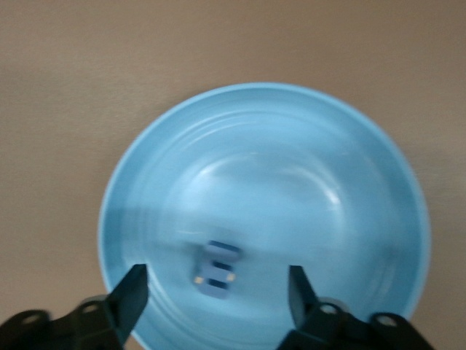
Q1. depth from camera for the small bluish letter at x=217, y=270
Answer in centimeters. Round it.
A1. 19

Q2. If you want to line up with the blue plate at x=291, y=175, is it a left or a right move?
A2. right

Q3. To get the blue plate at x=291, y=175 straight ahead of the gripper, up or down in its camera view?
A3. up

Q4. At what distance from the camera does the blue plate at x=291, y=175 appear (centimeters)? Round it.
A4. 19

